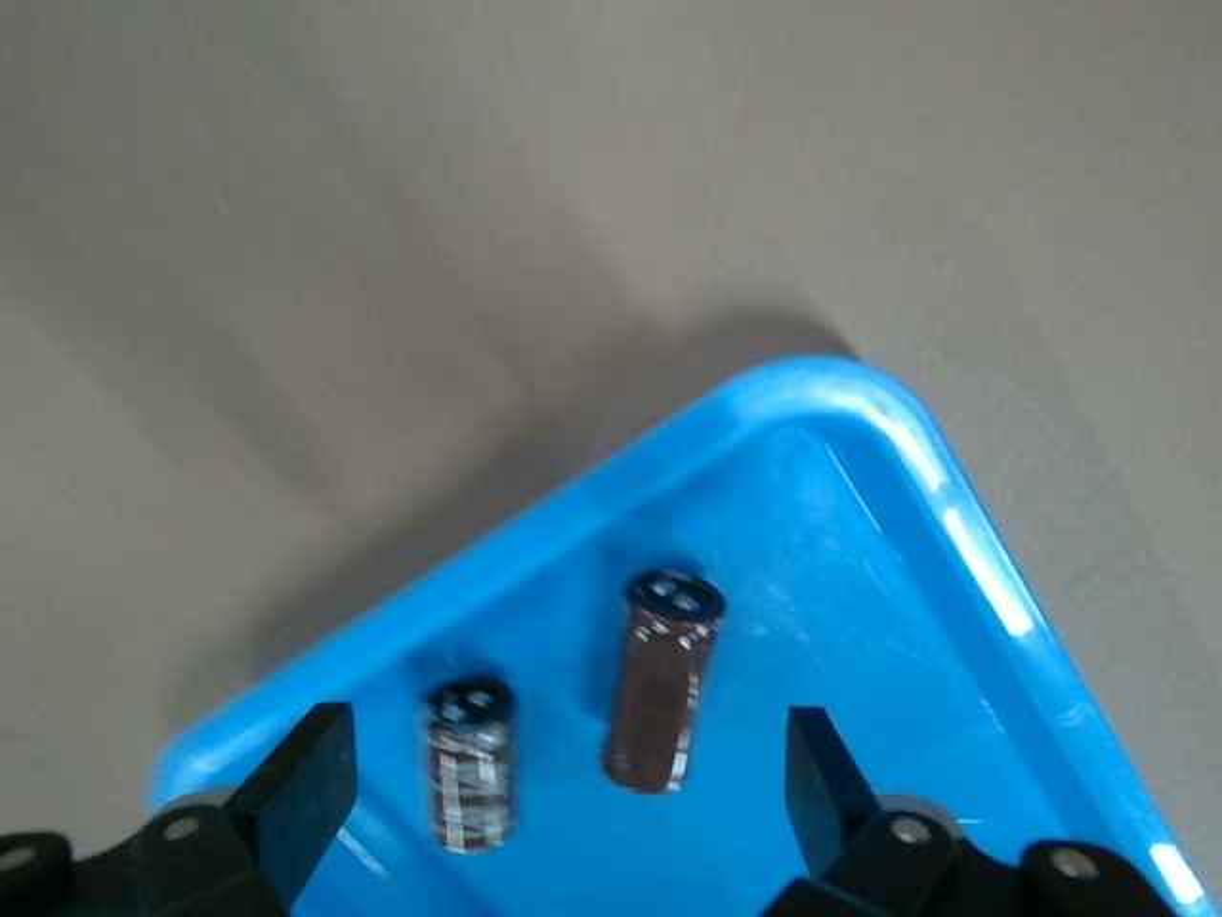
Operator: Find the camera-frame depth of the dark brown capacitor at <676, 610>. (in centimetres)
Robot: around 20.4 cm
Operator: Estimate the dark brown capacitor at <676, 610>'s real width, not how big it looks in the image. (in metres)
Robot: around 0.023 m
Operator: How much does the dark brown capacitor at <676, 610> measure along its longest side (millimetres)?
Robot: around 65 mm
